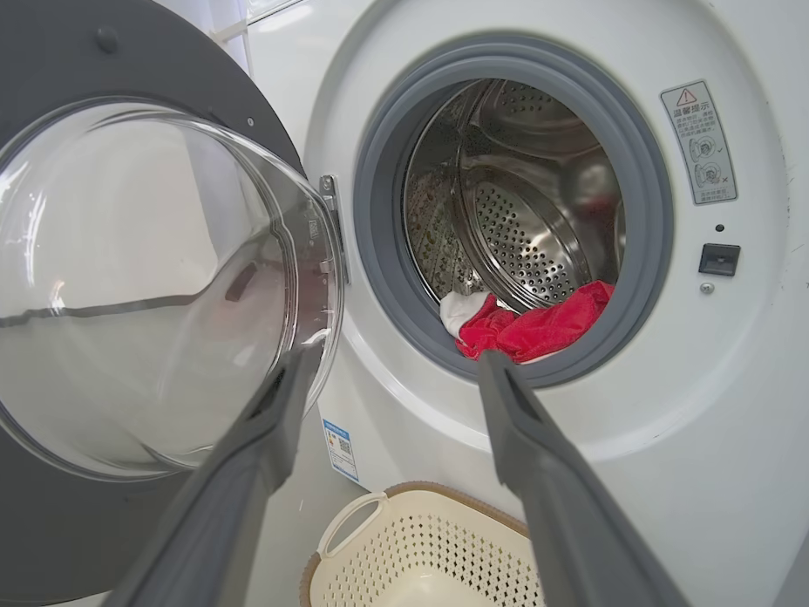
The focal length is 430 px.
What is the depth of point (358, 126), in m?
0.479
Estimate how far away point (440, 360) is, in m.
0.527
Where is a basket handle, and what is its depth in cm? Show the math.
Position in the image: (377, 496)
Edges: (319, 553), (380, 492)
Size in pixels = sqrt((380 - 319)^2 + (553 - 492)^2) = 86 px
True size ≈ 10.5 cm
Distance = focal length * true size / size in pixels = 430 * 10.5 / 86 = 52.5 cm
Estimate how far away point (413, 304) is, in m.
0.568
